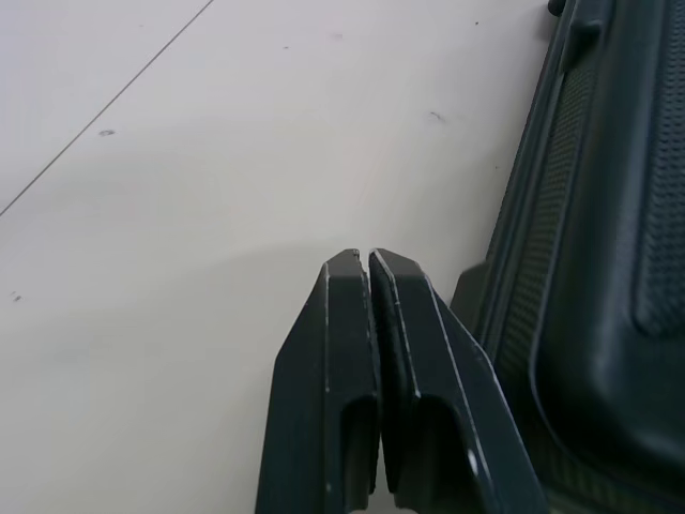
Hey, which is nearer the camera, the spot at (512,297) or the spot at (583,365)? The spot at (583,365).
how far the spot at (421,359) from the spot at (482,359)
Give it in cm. About 1.0 centimeters.
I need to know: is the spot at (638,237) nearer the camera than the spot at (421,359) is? Nope.
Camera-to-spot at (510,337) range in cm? About 8.4 centimeters.
